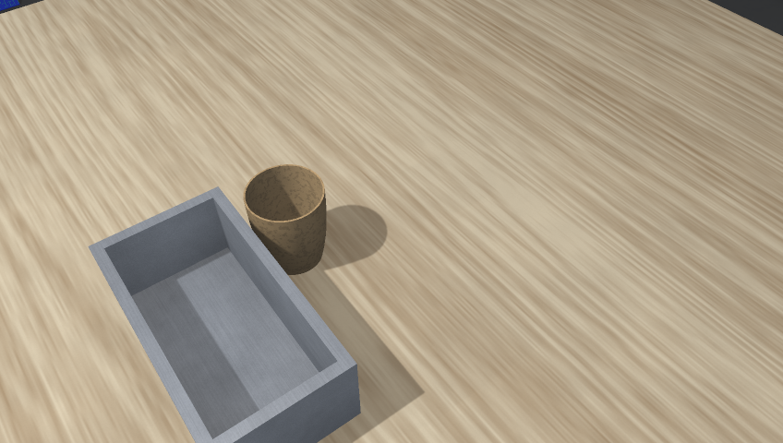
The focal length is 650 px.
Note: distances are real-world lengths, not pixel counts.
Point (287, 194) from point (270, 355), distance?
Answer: Roughly 11.0 centimetres
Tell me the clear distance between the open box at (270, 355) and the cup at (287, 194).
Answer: Roughly 0.5 centimetres
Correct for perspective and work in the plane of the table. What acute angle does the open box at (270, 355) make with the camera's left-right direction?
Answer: Roughly 54 degrees
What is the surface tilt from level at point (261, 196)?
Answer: Roughly 87 degrees
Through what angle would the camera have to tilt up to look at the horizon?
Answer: Roughly 48 degrees
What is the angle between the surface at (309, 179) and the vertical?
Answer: Roughly 1 degree
